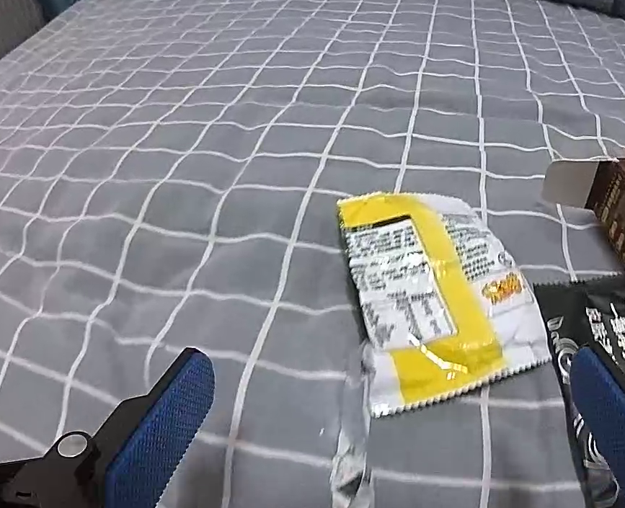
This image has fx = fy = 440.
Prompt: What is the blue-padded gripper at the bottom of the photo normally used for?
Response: It is used for grasping and picking up objects.

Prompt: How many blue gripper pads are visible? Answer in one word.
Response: Two

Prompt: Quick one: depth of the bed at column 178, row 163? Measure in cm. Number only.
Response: 28.7

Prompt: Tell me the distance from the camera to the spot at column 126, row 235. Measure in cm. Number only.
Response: 24.4

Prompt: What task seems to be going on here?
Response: Picking up a packet

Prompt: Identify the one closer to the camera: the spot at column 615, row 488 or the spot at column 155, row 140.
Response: spot at column 615, row 488

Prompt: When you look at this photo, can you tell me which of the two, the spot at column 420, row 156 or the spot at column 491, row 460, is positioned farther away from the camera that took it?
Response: spot at column 420, row 156

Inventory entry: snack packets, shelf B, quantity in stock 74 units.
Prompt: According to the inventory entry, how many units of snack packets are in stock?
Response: The entry lists 74 units in stock.

